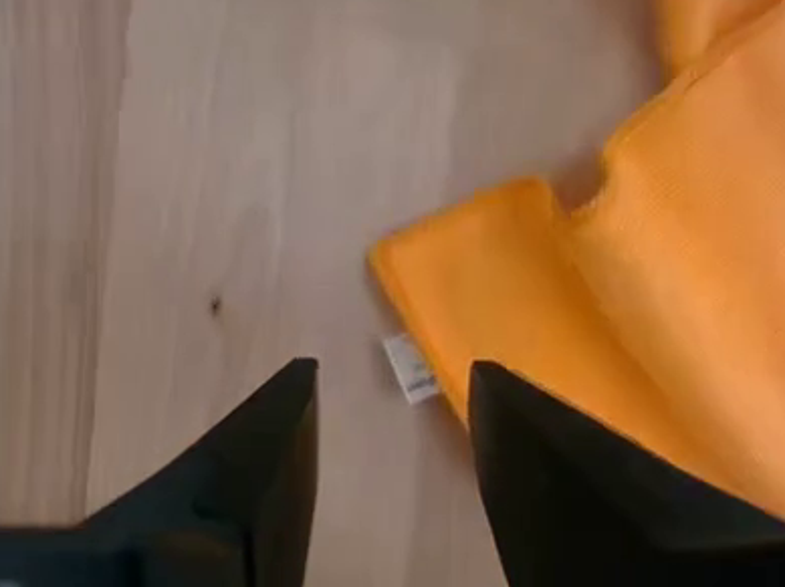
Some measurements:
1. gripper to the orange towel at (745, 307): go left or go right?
From what I can see, right.
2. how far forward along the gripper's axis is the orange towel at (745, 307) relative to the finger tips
The orange towel at (745, 307) is 9.8 centimetres ahead.
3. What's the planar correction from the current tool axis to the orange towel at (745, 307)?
Move 11.6 centimetres right and 2.6 centimetres down.
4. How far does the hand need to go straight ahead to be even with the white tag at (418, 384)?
It's 8.1 centimetres.
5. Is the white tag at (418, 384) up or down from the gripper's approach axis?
Move the gripper down.
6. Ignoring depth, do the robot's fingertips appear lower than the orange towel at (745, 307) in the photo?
Yes.
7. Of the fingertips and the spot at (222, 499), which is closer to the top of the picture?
The fingertips are closer to the top edge than the spot at (222, 499).
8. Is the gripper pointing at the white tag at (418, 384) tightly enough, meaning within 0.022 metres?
no
